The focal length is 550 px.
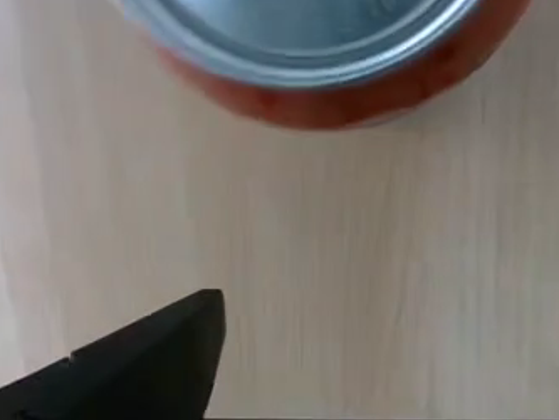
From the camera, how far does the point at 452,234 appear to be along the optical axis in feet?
0.598

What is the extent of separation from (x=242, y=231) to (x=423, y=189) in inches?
2.61

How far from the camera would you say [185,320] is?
0.302 feet

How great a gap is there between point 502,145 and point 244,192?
0.091 m

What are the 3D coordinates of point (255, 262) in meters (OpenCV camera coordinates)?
(-0.008, 0.019, 0.201)

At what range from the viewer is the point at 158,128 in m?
0.201

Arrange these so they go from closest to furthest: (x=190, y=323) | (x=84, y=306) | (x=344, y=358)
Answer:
(x=190, y=323) < (x=344, y=358) < (x=84, y=306)

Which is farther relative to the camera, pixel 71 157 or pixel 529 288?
pixel 71 157

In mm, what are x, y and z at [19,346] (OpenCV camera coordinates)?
(-124, 66, 284)

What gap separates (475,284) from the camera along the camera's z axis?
0.183 metres

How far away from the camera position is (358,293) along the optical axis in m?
0.194

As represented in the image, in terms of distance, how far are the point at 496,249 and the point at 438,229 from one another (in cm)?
2.1

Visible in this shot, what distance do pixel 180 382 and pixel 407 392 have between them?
5.09 inches

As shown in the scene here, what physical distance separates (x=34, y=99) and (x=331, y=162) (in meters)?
0.109

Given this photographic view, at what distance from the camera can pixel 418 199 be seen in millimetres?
183

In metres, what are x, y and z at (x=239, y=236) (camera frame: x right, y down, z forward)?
(-0.014, 0.009, 0.201)

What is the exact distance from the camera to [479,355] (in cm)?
18.7

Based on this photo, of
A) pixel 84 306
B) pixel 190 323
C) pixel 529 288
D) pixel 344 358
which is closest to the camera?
pixel 190 323

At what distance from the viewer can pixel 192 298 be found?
10.3cm

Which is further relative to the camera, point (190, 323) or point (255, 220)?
point (255, 220)

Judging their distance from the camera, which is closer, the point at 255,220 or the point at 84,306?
the point at 255,220

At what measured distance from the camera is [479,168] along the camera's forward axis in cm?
17.6

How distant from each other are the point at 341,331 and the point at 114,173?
0.328ft
